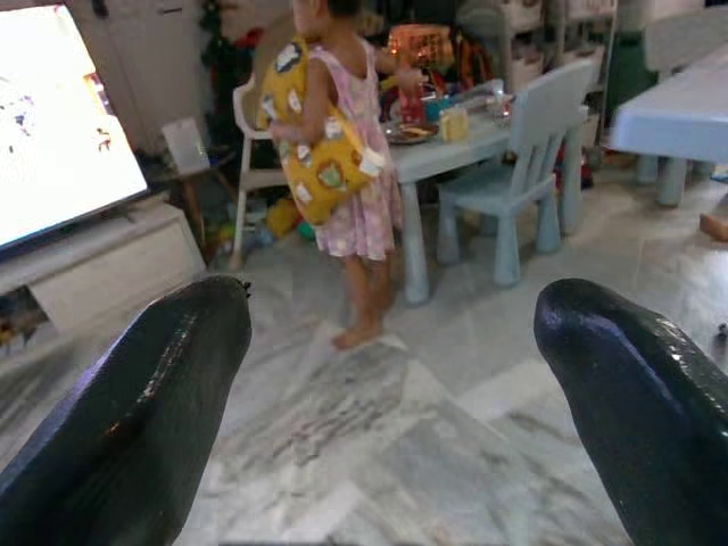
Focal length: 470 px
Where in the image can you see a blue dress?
Not in this picture
